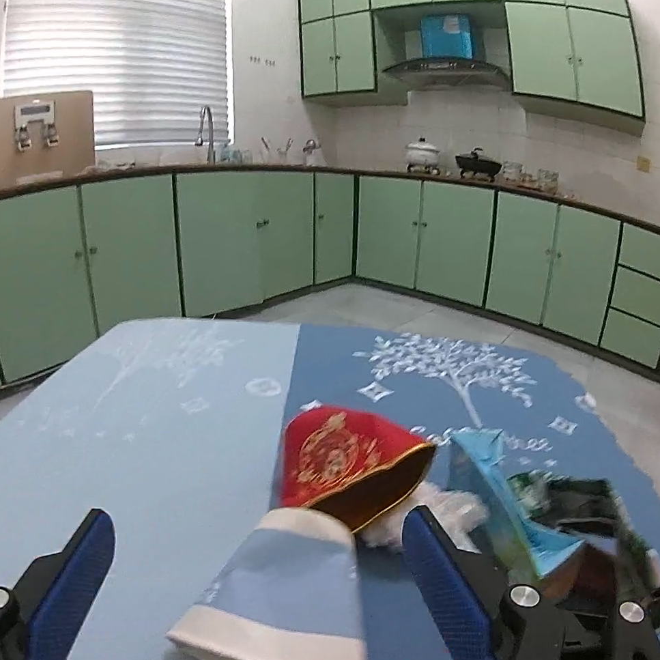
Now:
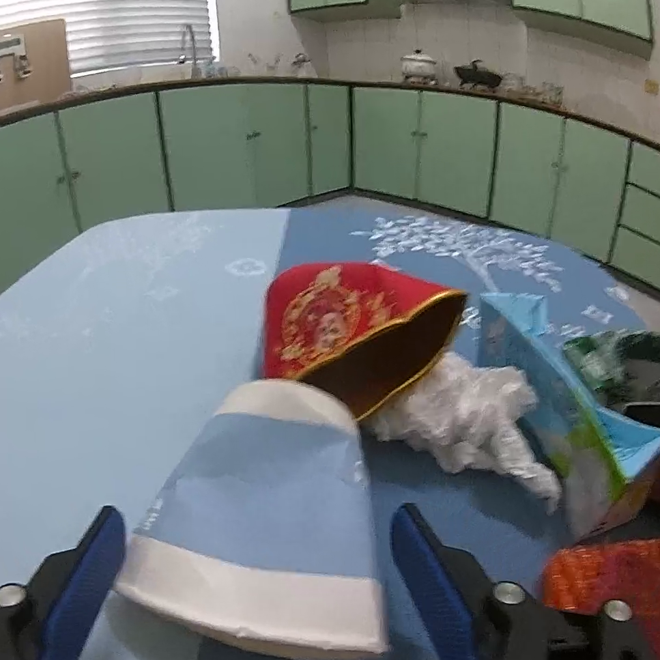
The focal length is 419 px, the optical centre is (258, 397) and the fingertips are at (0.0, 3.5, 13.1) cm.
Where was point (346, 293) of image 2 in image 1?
[348, 435]
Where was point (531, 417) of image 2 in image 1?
[485, 525]
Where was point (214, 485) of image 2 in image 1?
[256, 576]
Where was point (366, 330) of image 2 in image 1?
[362, 468]
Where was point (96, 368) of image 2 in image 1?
[139, 472]
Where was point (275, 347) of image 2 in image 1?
[293, 471]
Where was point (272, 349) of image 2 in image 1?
[290, 472]
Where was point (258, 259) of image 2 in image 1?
[273, 378]
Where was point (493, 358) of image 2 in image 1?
[460, 478]
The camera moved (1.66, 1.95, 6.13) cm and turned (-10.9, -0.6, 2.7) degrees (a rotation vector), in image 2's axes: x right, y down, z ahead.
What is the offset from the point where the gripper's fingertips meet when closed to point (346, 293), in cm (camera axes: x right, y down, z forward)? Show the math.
Same point in image 1: (348, 435)
Lens distortion: too large to triangulate
Depth by eye ≈ 17.0 cm
Right of the camera ≈ 3.7 cm
Down from the camera ≈ -4.4 cm
Offset = (right, down, depth) - fingertips = (3.7, -4.4, 17.0) - (0.0, 3.5, 13.1) = (3.7, -7.9, 3.9) cm
Between the fingers? no
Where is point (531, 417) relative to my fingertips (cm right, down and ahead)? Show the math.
Same point in image 1: (485, 525)
Lens distortion: large, but it has little effect on this depth
Corrected for the turn = (485, 525) rotated by (10.9, 0.6, -2.7) degrees = (486, 432)
Shift in x = 486 - 531 = -45 px
Pixels from centre = 486 - 258 = 228 px
Depth = (focal length × move right - pixels from centre × move ahead) / shift = (419 × 1.66 - 228 × 6.13) / (-45) = (695.54 - 1397.64) / (-45) = -702.1 / (-45) = 15.6 cm
Right of the camera ≈ 12.0 cm
Down from the camera ≈ 0.9 cm
Offset = (right, down, depth) - fingertips = (12.0, 0.9, 15.6) - (0.0, 3.5, 13.1) = (12.0, -2.6, 2.5) cm
Between the fingers? no
